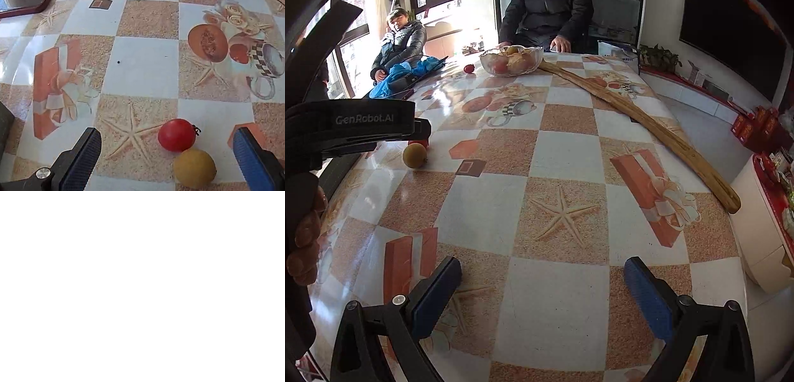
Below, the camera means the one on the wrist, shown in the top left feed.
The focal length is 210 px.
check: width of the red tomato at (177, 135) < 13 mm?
No
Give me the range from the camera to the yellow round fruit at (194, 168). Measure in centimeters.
Roughly 11.3 cm
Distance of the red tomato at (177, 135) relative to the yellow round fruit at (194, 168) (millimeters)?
Roughly 24 mm
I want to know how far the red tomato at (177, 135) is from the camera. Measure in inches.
Roughly 5.0 in
